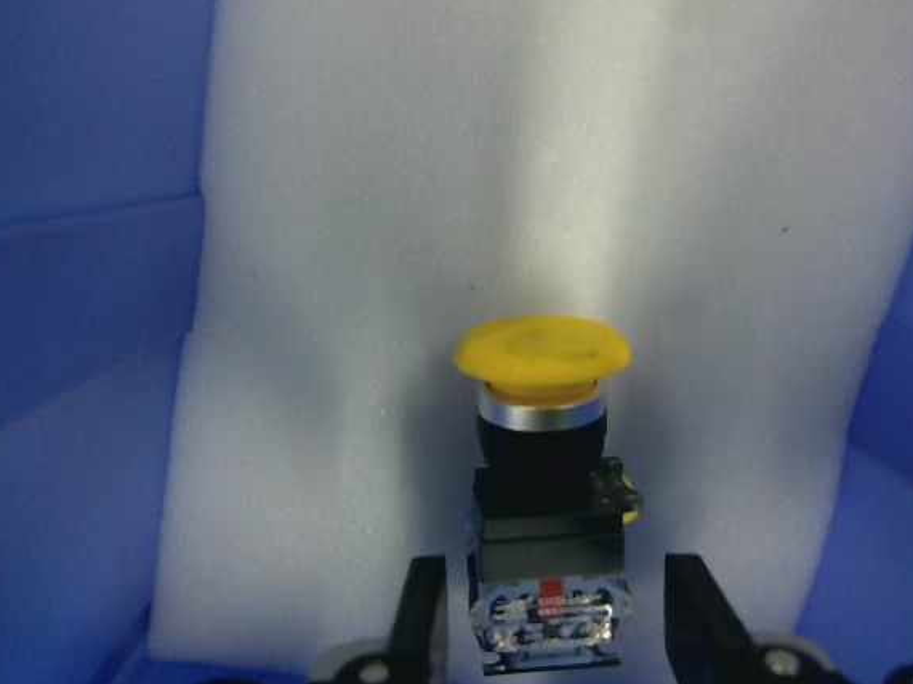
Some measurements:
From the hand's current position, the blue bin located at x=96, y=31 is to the left.
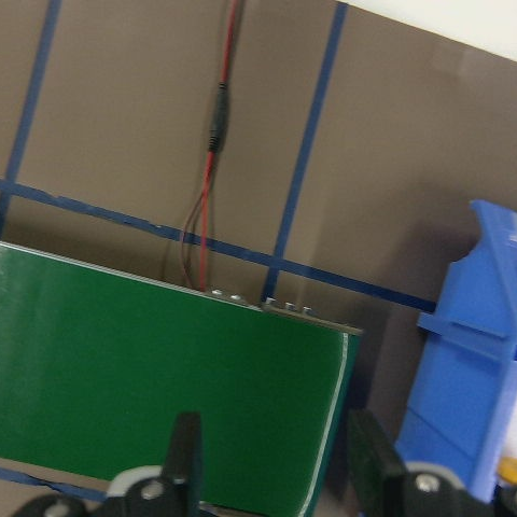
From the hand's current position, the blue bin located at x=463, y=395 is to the right.
